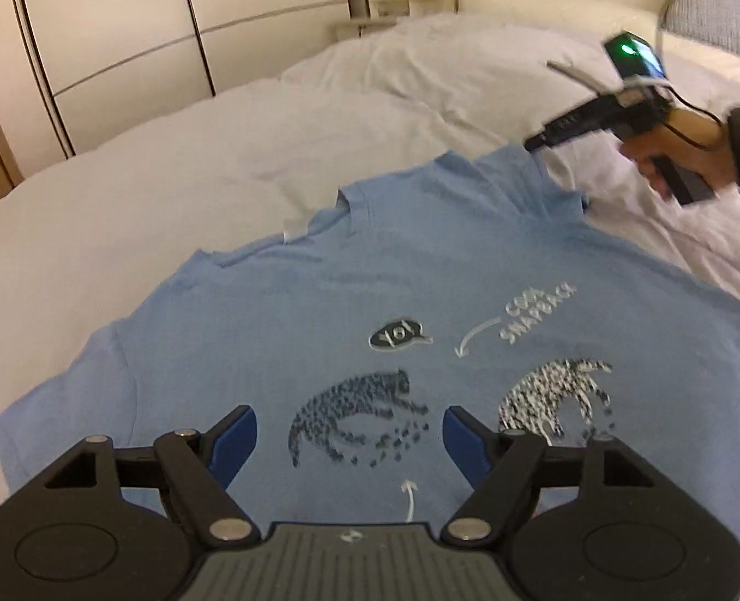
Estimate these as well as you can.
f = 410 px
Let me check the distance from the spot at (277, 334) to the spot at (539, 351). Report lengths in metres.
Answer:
I get 0.187m.
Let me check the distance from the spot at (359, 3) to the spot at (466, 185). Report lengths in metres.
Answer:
I get 2.069m.
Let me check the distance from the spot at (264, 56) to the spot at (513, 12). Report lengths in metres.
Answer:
I get 1.306m.
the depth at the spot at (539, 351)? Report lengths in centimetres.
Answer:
The camera is 25.2cm from the spot at (539, 351).
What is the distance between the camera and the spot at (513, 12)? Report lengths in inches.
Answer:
Close to 43.6in.
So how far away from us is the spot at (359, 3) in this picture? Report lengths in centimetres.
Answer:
It's about 182.5cm away.
